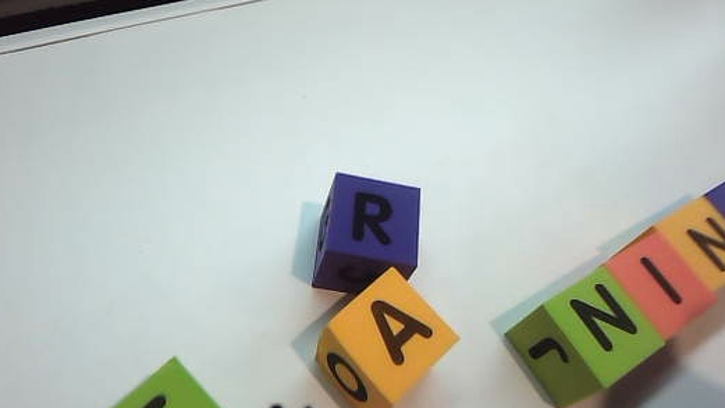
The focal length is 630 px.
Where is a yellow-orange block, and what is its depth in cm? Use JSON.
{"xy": [381, 344], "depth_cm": 30.5}
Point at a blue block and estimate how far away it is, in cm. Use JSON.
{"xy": [369, 233], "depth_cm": 33.6}
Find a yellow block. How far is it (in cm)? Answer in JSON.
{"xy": [696, 229], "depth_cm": 38.3}
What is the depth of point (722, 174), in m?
0.486
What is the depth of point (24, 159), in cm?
37.2
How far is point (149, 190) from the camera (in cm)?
37.8
